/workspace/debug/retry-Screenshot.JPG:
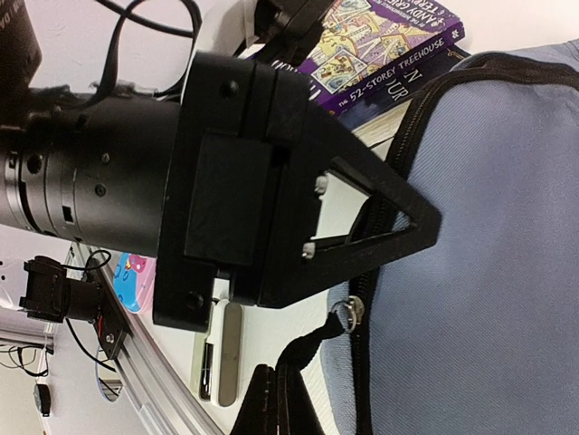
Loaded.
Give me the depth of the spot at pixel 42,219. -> 3.3 inches
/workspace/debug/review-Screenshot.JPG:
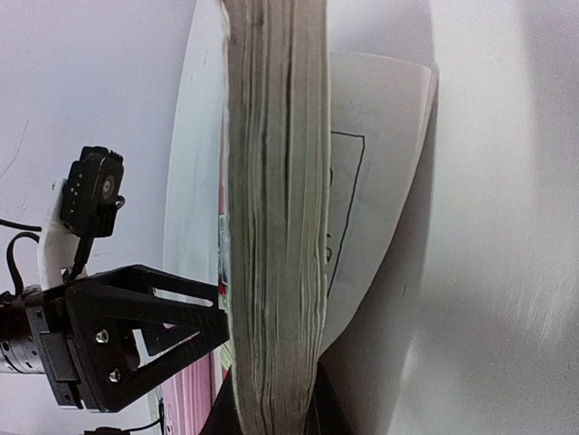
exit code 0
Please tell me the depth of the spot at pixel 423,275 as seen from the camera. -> 3.4 inches
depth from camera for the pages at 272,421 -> 2.6 inches
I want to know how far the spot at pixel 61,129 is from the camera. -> 15.7 inches
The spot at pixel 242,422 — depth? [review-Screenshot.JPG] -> 2.4 inches
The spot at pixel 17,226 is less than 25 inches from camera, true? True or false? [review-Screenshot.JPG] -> true
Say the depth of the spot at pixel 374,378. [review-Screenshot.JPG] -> 4.0 inches
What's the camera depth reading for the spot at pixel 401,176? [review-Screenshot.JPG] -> 3.4 inches
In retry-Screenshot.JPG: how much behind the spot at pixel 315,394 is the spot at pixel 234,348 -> 1.9 inches
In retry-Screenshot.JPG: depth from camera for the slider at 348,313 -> 4.9 inches
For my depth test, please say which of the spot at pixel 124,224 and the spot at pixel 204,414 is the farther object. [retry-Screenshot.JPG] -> the spot at pixel 204,414
